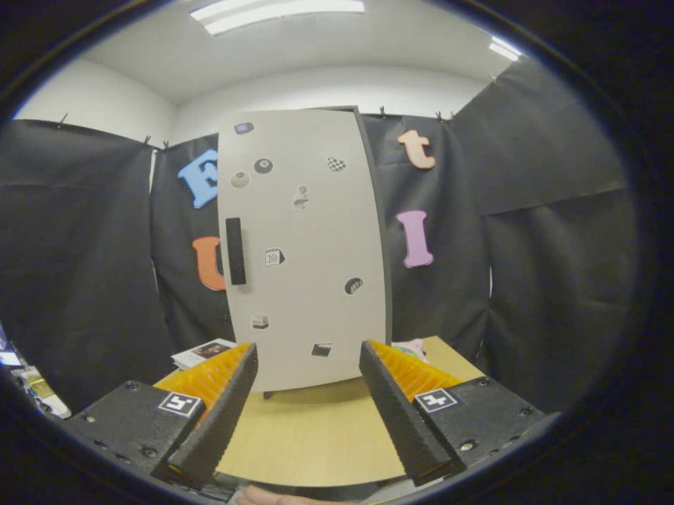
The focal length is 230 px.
Q1. Could you figure out which of the point at (329,393) and the point at (119,268) is farther away? Answer in a sentence.
A1. Ranking the point at (329,393) and the point at (119,268) by depth, the farther comes out as the point at (119,268).

Q2. Estimate the distance from the camera to the point at (187,302). Answer in a sentence.
A2. The depth of the point at (187,302) is 98.6 cm.

Q3. Compute the depth of the point at (167,143) in camera coordinates. Answer in a sentence.
A3. Judging by eye, the point at (167,143) is 104.3 cm from the camera.

Q4. How far away from the viewer does the point at (210,247) sit? Answer in a sentence.
A4. From where the picture was taken, the point at (210,247) is about 102.2 cm away.

Q5. How far is the point at (420,254) from where the picture was taken? Answer in a sentence.
A5. Measured from the camera, the point at (420,254) is 107.5 cm away.

Q6. Any idea how far the point at (210,247) is from the point at (119,268)? Answer in a sentence.
A6. Going straight from the point at (210,247) to the point at (119,268) covers 51.9 cm.

Q7. So how far away from us is the point at (481,207) in this picture? Answer in a sentence.
A7. Measured from the camera, the point at (481,207) is 103.1 cm away.

Q8. How far off is the point at (167,143) from the point at (187,302)? Answer in a sentence.
A8. The straight-line distance between the point at (187,302) and the point at (167,143) is 119.7 cm.

